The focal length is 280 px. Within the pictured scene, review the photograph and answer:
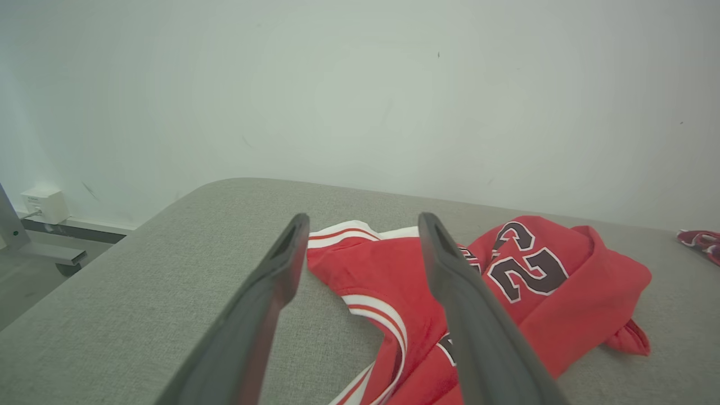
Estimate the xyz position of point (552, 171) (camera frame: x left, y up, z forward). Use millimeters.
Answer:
(-434, 55, 612)

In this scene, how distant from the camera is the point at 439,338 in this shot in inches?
8.17

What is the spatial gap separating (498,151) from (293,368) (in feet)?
1.897

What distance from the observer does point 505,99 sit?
0.555m

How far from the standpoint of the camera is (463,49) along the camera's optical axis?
0.522 meters

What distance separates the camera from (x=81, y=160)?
674mm

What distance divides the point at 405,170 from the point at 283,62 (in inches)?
13.47

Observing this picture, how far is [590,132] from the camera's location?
572mm

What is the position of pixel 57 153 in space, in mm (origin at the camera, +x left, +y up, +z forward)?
(782, 108, 670)

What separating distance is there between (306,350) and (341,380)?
0.035m

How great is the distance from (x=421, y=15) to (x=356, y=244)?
471mm

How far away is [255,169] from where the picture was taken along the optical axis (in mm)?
650

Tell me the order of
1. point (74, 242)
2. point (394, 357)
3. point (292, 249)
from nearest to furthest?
point (292, 249)
point (394, 357)
point (74, 242)

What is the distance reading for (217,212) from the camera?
0.385 meters

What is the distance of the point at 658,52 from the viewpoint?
50.2 centimetres

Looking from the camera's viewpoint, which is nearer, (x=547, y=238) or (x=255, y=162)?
(x=547, y=238)

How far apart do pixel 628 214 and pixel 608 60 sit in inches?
14.79

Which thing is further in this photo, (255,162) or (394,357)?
(255,162)

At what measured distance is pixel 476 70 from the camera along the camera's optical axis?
1.756 ft

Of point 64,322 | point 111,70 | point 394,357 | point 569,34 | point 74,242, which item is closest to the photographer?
point 394,357

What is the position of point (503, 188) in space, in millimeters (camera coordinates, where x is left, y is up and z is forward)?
(-333, 17, 635)

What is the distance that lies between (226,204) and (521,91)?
0.586m
